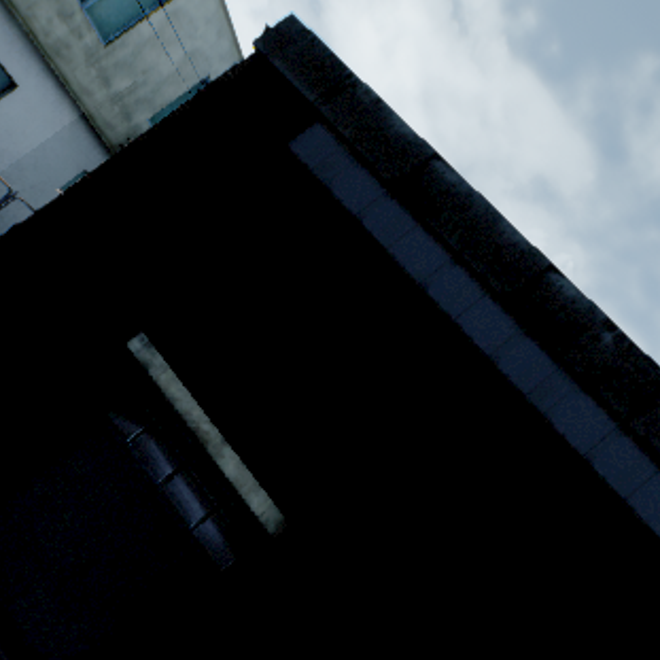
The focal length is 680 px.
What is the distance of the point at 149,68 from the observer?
67.5ft

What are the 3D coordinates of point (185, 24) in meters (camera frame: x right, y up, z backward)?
(-3.97, 8.45, -20.28)

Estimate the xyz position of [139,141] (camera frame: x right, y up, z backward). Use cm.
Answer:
(-231, 226, -871)

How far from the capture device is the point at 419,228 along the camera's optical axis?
6.19 m

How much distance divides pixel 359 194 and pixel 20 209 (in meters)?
17.9

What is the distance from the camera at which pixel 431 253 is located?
608 cm

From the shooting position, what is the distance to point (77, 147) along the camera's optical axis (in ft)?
69.2

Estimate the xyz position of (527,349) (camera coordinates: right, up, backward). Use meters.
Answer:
(1.67, -0.19, -5.64)

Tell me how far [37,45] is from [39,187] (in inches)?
179

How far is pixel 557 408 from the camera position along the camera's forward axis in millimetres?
5423

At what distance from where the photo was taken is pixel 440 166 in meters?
7.94

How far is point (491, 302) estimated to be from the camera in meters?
5.84

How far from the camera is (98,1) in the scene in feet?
60.2

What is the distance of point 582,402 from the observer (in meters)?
5.41
